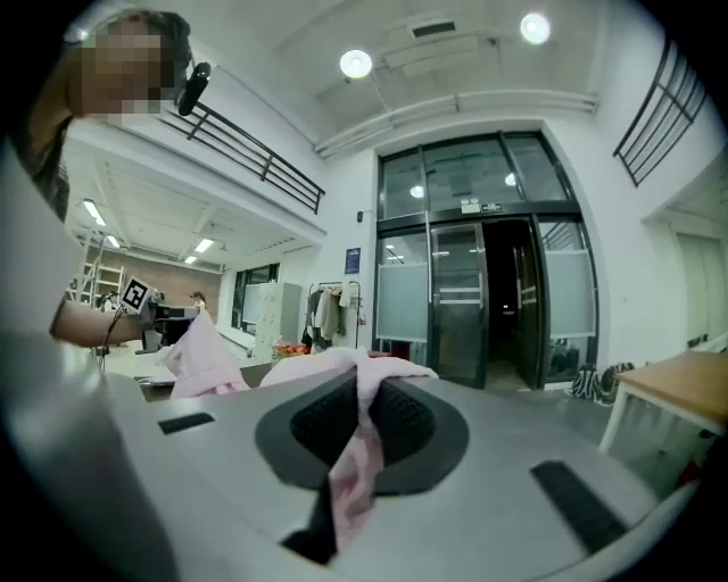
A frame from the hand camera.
the point at (314, 150) vs the point at (243, 288), which is further away
Answer:
the point at (243, 288)
Does the camera see the point at (479, 346) at a greater distance than the point at (365, 160)?
Answer:
no
How far from the point at (441, 208) is the point at (243, 288) (feet)?
Answer:
21.3 ft
Judging from the image, how far is the point at (479, 346) from the point at (365, 160) (feet)?
Answer:
13.0 ft
For the log: distance between the point at (477, 306) and the point at (279, 177) (feet)?
Answer:
12.4 ft
Which is closer to the camera if you compare the point at (279, 177) and the point at (477, 306)?
Answer:
the point at (477, 306)
how about the point at (441, 208), is it farther than 20 ft from the camera
Answer:
no
